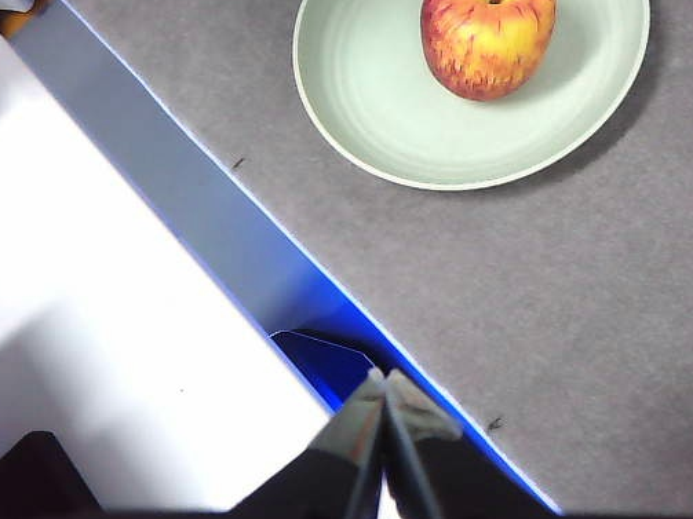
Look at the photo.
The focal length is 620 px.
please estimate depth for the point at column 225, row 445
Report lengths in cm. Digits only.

35.1

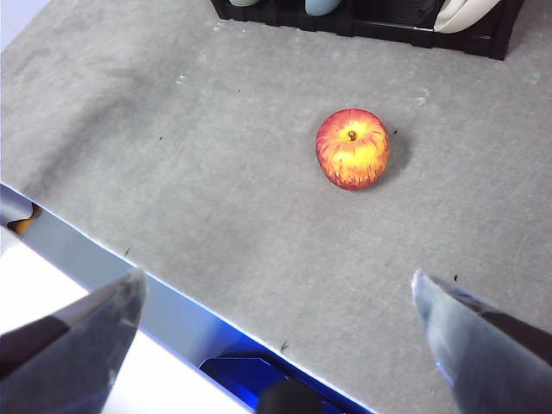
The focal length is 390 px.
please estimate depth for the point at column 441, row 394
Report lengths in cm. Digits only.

30.3

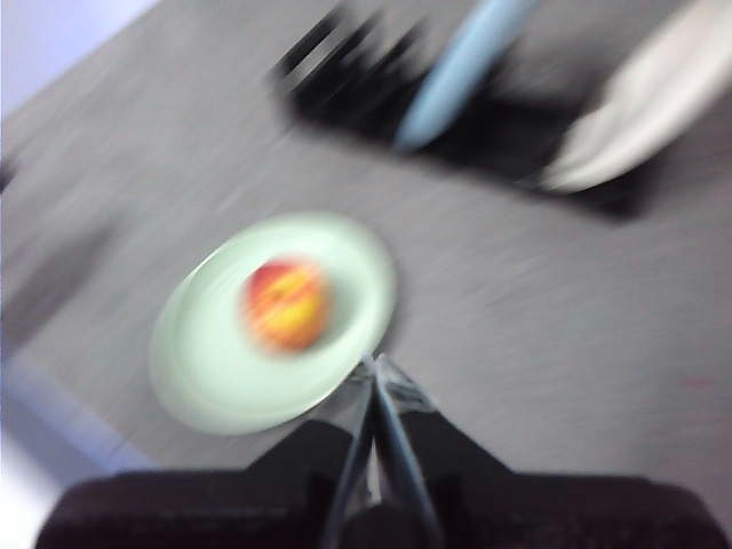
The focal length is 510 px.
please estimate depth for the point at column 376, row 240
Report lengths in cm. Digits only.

50.5

